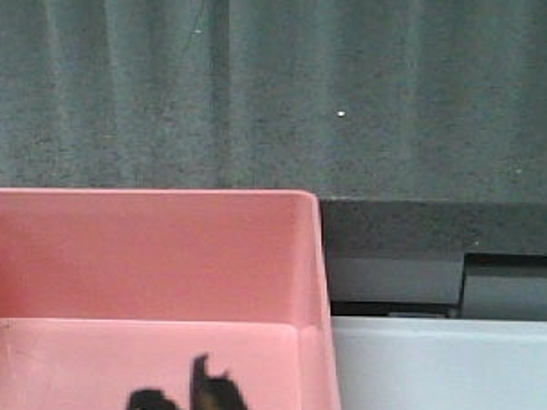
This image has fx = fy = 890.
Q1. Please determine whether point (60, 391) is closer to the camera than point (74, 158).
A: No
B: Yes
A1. B

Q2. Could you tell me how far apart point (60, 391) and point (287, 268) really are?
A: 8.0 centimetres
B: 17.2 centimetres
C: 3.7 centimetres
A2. B

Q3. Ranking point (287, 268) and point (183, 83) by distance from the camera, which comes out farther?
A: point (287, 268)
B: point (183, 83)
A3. B

